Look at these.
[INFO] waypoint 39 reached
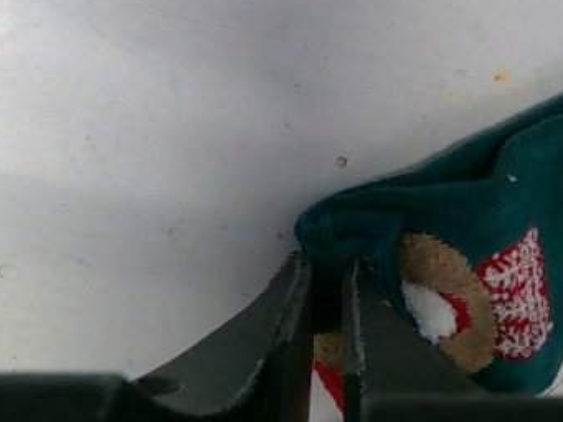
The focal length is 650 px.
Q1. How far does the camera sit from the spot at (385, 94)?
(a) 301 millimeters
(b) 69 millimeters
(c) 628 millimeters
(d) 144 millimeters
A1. d

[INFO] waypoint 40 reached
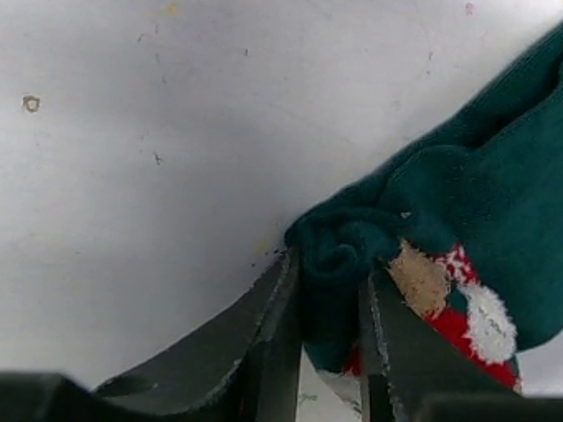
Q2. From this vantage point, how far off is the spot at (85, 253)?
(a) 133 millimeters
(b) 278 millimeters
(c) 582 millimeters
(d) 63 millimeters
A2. a

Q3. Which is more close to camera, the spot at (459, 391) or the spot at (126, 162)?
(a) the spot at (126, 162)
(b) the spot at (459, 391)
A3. b

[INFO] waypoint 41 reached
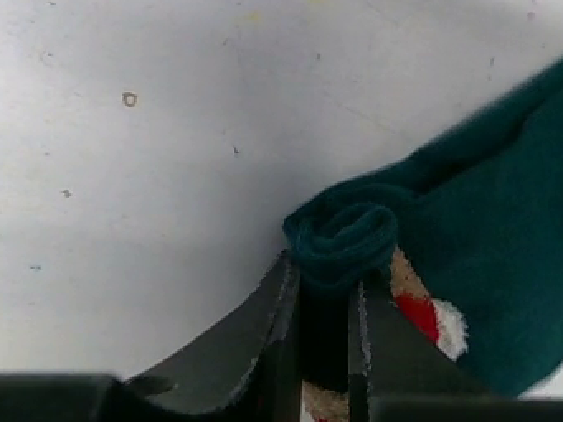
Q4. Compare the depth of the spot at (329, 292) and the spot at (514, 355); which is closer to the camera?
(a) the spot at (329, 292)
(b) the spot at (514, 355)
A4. a

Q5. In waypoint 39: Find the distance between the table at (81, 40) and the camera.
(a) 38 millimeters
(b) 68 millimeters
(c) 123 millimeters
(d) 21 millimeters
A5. c

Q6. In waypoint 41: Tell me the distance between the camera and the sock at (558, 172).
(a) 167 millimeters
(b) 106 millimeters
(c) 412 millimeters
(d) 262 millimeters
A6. a

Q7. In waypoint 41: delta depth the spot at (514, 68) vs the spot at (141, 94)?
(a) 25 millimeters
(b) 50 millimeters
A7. a

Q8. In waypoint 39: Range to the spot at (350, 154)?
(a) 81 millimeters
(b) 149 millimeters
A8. b

